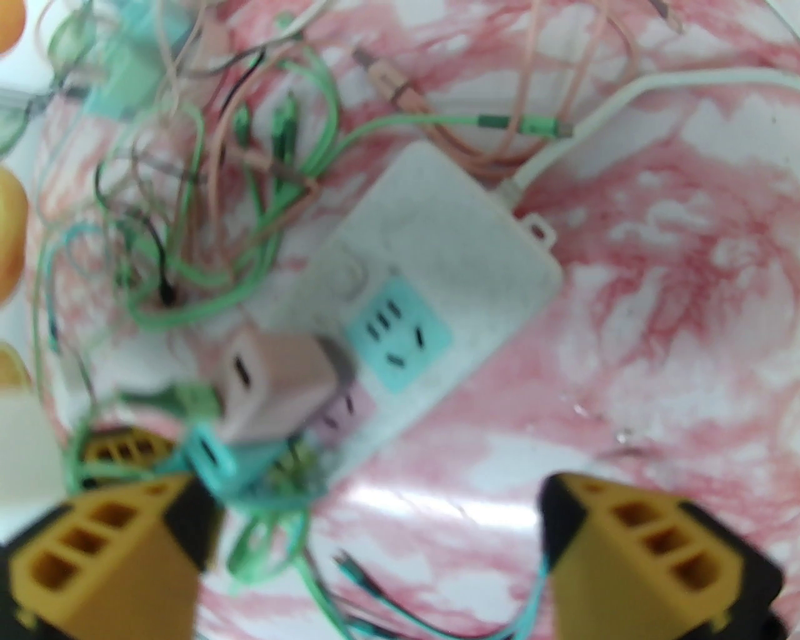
Bucketing x into two bins where bin 0 is the left half, which does the pink plug at (276,380) fall in, column 0 or column 1? -> column 0
To approach the pink plug at (276,380) from the side away from the power strip at (429,276), do I come in from the left or right, in the camera view? -> left
Working up from the photo's lower edge, would the power strip at (429,276) be met later than the pink plug at (276,380)? -> yes
When handing tools across in bottom-to-top image order, which of the power strip at (429,276) or the pink plug at (276,380) passes over first? -> the pink plug
